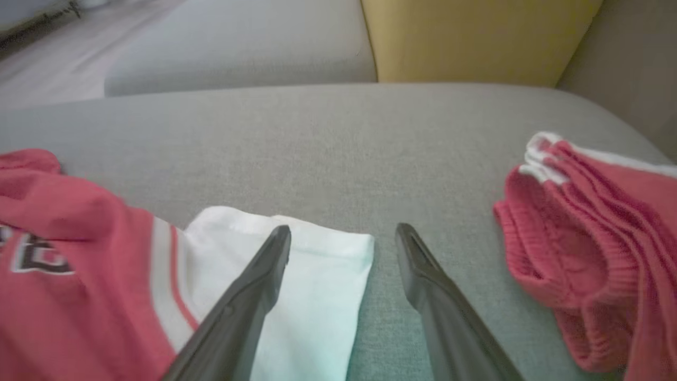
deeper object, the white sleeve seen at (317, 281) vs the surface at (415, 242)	the white sleeve seen at (317, 281)
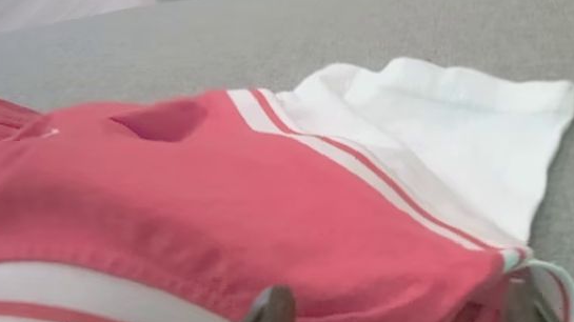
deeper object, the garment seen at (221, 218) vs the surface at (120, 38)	the surface at (120, 38)
